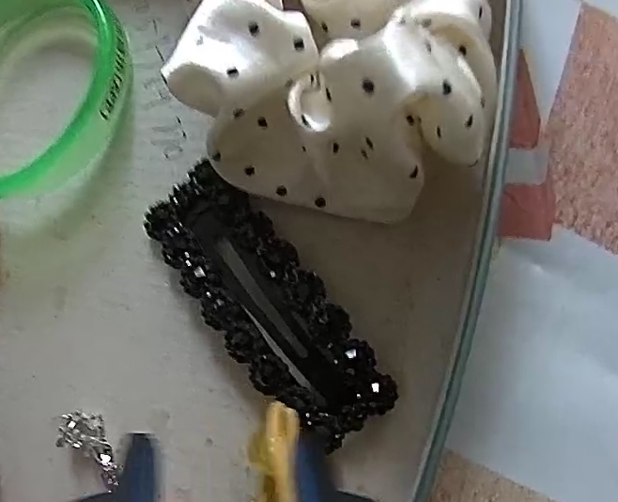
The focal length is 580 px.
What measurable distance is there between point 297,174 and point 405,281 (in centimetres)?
3.7

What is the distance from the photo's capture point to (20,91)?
0.17 metres

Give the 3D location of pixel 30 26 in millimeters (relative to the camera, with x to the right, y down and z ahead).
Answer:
(-92, -80, 173)

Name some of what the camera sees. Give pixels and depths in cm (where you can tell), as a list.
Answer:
- yellow cord (271, 494)
- felt-lined tray (462, 324): 11.1 cm

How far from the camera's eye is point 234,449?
0.15 metres

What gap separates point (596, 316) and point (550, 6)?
0.08 m

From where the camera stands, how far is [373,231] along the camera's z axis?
14.4cm

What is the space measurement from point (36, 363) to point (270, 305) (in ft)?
0.27

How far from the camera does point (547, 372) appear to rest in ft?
0.45

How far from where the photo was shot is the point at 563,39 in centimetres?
14.1

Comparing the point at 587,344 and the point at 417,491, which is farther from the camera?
the point at 587,344

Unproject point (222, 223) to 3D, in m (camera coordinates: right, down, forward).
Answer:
(-0.022, -0.007, 0.148)

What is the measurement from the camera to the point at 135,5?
16.3cm

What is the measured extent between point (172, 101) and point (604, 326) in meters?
0.13

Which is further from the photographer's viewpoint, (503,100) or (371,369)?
(371,369)

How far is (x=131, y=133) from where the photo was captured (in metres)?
0.16

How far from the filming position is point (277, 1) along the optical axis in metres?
0.12

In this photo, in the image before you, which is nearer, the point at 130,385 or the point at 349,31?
the point at 349,31
